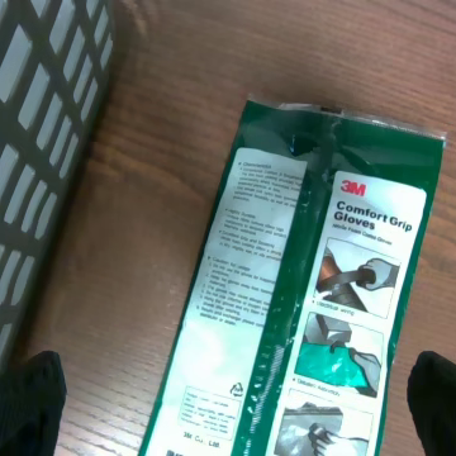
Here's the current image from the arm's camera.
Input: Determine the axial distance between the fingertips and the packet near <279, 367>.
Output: 11.4 centimeters
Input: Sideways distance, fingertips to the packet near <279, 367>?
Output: Right 2.8 centimeters
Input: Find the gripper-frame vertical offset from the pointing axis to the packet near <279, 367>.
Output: Down 11.1 centimeters
